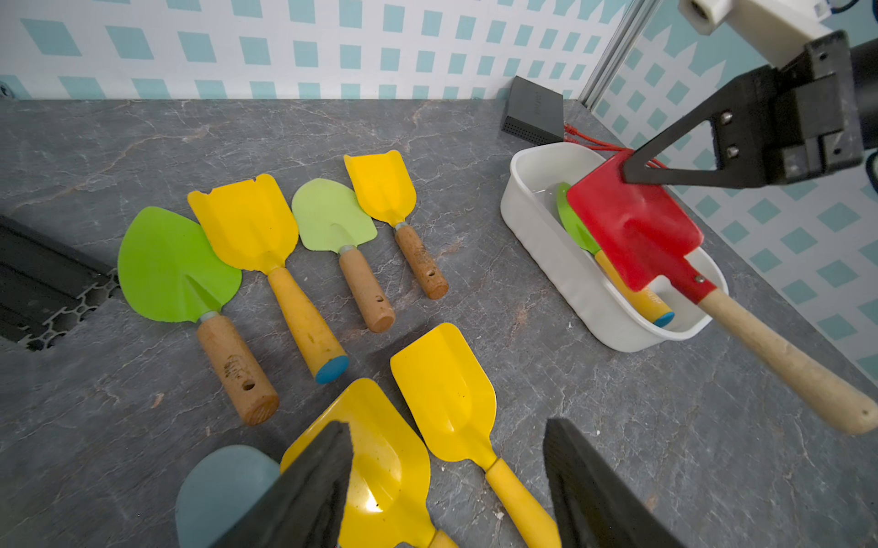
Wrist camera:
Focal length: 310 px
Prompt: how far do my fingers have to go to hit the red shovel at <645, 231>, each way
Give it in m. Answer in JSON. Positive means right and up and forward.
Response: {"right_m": 0.158, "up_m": 0.001, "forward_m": 0.164}

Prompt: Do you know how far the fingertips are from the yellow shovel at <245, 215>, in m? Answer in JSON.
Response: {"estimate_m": 0.277}

